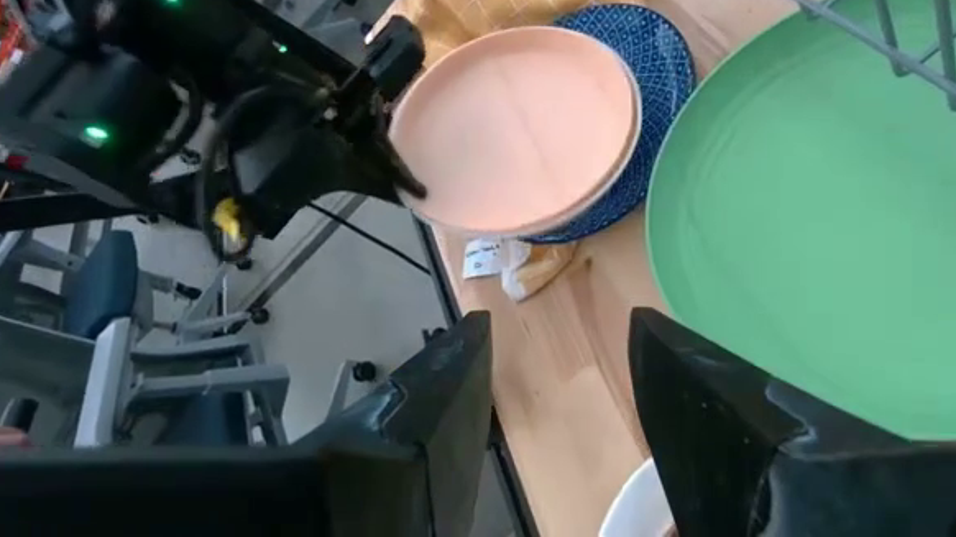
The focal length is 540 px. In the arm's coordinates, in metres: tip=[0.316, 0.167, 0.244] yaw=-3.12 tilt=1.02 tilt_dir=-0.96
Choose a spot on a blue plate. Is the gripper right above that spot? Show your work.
Blue plate: at (628, 27)
Going straight down, the gripper lands at: (855, 420)
Gap right in the picture ≈ -0.082 m
Gap up in the picture ≈ 0.303 m
Picture right, in the arm's axes = (cos(yaw), sin(yaw)) = (cos(-3.12), sin(-3.12)) = (-1.000, -0.022)
Picture up, in the arm's axes = (-sin(yaw), cos(yaw)) = (0.022, -1.000)
Move = gap right × picture right + gap up × picture up = -0.082 × (-1.000, -0.022) + 0.303 × (0.022, -1.000) = (0.089, -0.301) m
Goal = tip + move = (0.316, 0.167) + (0.089, -0.301) = (0.405, -0.134) m
Length of the move = √(0.089² + (-0.301)²) = 0.314 m
Lined up (within 0.02 m)? 0.314 ≥ 0.02, so no
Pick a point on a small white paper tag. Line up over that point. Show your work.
Small white paper tag: at (482, 265)
Going straight down, the gripper lands at: (855, 420)
Gap right in the picture ≈ -0.264 m
Gap up in the picture ≈ 0.153 m
Picture right, in the arm's axes = (cos(yaw), sin(yaw)) = (cos(-3.12), sin(-3.12)) = (-1.000, -0.022)
Picture up, in the arm's axes = (-sin(yaw), cos(yaw)) = (0.022, -1.000)
Move = gap right × picture right + gap up × picture up = -0.264 × (-1.000, -0.022) + 0.153 × (0.022, -1.000) = (0.267, -0.147) m
Goal = tip + move = (0.316, 0.167) + (0.267, -0.147) = (0.583, 0.020) m
Length of the move = √(0.267² + (-0.147)²) = 0.305 m
Lined up before moving (within 0.02 m)? 0.305 ≥ 0.02, so no
